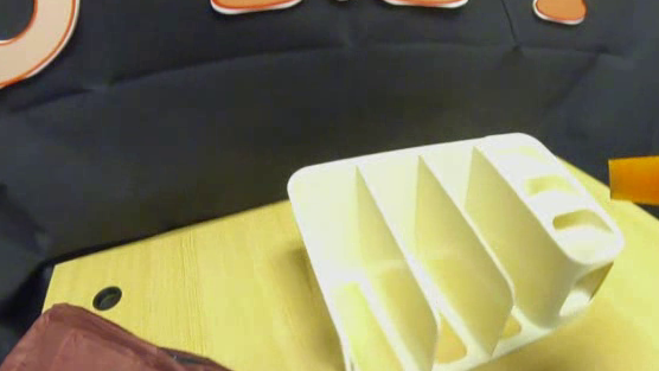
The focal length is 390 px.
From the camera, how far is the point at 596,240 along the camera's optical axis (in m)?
0.355

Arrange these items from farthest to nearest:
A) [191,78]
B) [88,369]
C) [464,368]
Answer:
[191,78] > [464,368] > [88,369]

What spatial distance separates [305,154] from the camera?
63.0 centimetres

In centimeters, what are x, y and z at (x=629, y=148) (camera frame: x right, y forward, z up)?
(95.9, 94.9, 17.9)

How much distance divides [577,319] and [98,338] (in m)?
0.602

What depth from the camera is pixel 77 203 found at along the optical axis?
0.523 metres

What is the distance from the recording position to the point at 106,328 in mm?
340

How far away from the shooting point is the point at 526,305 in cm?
40.7

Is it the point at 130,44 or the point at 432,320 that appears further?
the point at 130,44

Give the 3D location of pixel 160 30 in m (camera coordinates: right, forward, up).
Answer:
(-0.216, 0.409, 0.227)

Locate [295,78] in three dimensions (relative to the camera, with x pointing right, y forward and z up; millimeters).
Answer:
(-52, 527, 175)

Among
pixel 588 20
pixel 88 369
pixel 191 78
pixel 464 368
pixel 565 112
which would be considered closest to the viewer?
pixel 88 369

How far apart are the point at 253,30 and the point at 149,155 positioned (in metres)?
0.251

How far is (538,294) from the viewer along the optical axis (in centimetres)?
38.6

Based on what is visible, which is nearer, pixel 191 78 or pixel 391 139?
pixel 191 78

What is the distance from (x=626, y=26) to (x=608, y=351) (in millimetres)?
805

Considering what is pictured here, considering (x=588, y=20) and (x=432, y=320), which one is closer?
(x=432, y=320)

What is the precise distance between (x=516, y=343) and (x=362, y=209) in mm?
277

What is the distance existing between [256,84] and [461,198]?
345 millimetres

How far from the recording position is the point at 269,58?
19.33 inches

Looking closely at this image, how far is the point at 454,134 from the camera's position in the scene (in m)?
0.702

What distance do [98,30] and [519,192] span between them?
22.43 inches

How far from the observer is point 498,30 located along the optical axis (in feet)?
1.828
